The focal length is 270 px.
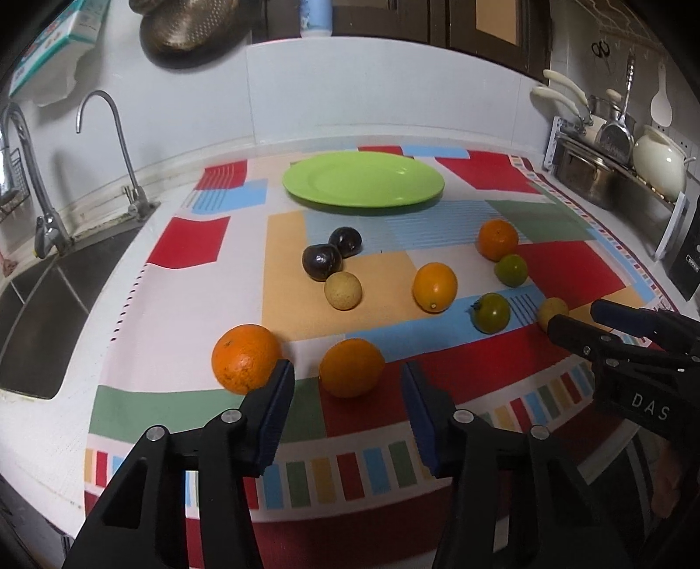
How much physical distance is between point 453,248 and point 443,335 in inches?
4.30

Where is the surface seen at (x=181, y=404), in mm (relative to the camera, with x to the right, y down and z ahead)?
(-103, 67, 136)

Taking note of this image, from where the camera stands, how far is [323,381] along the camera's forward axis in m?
0.135

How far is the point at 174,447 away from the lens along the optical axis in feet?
0.202

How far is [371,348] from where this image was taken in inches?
5.53

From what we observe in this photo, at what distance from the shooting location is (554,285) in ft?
0.680

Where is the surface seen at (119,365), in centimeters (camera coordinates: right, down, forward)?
(-17.1, 5.2, 14.3)

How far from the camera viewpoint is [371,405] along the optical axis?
0.462ft

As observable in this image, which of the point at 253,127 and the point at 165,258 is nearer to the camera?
the point at 165,258

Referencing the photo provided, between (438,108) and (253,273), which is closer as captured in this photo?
(253,273)

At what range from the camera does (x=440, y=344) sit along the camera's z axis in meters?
0.168

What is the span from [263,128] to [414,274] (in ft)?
1.333

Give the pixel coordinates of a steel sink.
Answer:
(39, 315)

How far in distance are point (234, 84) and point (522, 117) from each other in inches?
25.05

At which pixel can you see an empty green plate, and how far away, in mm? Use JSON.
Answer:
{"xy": [362, 181], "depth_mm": 351}

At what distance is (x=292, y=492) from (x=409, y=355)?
106 mm

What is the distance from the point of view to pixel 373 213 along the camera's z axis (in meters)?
0.291

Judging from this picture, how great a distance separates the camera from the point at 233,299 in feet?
0.658

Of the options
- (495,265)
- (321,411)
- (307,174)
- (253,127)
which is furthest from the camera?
(253,127)
